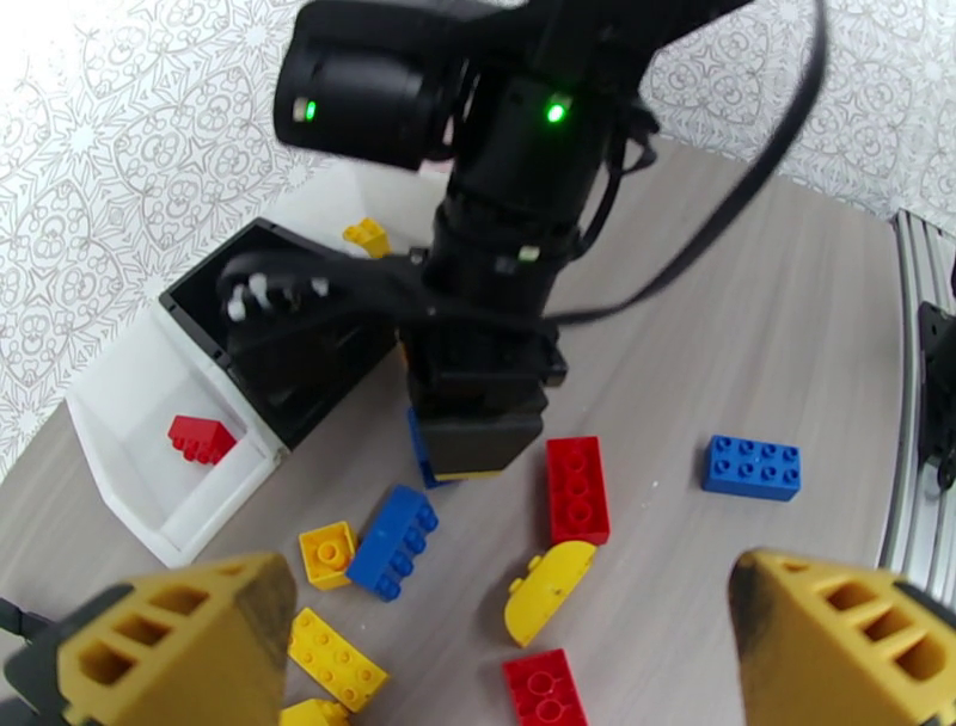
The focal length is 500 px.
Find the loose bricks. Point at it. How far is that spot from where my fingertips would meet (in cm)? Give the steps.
Where the fingertips would meet: at (514, 591), depth ~ 9.0 cm
Loose bricks: at (577, 491), depth ~ 27.6 cm
Forward = object depth - fingertip depth = 27.6 - 9.0 = 18.6 cm
Right of the fingertips ~ 4.1 cm
Down from the fingertips ~ 3.4 cm
Distance = sqrt(forward**2 + right**2 + down**2) = sqrt(18.6**2 + 4.1**2 + 3.4**2) = 19.3 cm
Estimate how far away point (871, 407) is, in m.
0.305
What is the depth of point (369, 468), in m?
0.314
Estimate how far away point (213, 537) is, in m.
0.279
